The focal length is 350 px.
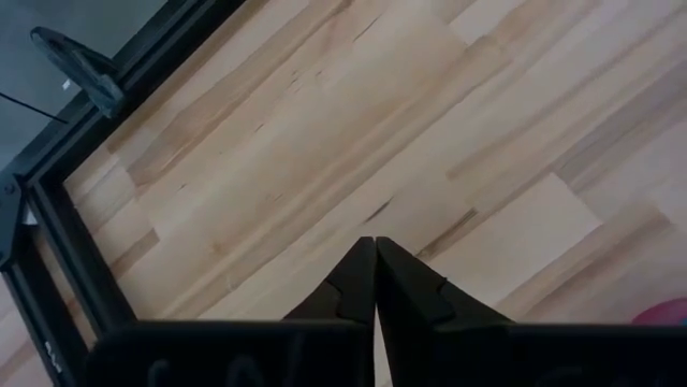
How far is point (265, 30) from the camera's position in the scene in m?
0.277

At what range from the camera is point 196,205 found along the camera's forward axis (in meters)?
0.276

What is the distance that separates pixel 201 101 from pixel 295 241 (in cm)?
14.2

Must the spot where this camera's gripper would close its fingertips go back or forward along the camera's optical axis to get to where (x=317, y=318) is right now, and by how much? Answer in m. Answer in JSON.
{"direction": "back", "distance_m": 0.051}

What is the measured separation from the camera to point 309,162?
25.7cm

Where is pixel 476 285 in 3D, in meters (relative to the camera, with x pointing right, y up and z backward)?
(0.083, -0.057, -0.222)

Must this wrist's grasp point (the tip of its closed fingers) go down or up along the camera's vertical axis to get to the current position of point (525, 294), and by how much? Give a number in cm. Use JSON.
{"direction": "down", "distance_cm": 4.1}

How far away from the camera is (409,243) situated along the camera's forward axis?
0.770ft

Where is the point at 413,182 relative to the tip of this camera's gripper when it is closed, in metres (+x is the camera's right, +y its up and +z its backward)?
(0.036, 0.029, -0.128)

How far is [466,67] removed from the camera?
0.237 m

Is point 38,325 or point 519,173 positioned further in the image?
point 38,325

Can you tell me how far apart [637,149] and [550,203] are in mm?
59

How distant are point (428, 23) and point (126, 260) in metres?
0.302

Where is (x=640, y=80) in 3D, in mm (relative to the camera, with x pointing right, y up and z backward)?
(180, 72, -211)

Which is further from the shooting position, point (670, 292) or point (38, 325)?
point (38, 325)

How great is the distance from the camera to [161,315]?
0.899 ft

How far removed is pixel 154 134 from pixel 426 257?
244mm

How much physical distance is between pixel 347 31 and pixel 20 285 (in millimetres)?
341

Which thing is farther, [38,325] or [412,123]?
[38,325]

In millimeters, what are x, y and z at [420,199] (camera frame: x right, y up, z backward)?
(50, -2, -236)

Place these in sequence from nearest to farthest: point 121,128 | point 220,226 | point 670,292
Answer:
1. point 670,292
2. point 220,226
3. point 121,128

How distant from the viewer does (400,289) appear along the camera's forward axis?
2.85 inches

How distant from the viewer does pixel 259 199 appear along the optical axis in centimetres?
26.4

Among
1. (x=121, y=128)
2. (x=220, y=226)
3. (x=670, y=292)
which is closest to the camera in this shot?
(x=670, y=292)

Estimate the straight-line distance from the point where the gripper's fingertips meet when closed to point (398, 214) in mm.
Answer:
131

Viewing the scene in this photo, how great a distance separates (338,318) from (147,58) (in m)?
0.308

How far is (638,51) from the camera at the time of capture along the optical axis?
213 mm
